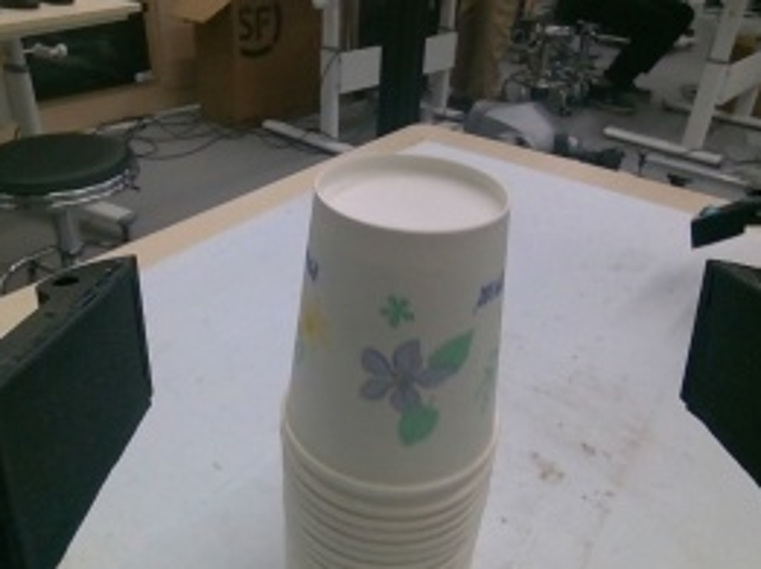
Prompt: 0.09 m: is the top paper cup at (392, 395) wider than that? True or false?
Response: false

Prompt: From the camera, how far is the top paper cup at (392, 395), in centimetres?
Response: ~16.9 cm

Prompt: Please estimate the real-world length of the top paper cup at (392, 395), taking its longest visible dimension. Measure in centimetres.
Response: ~9.7 cm

